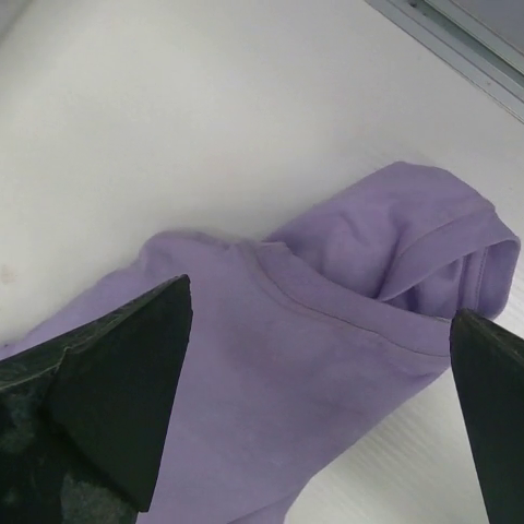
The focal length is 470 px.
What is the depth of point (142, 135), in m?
0.284
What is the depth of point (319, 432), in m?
0.252
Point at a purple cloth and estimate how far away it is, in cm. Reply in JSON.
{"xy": [325, 302], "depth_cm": 24.1}
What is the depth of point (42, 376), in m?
0.079
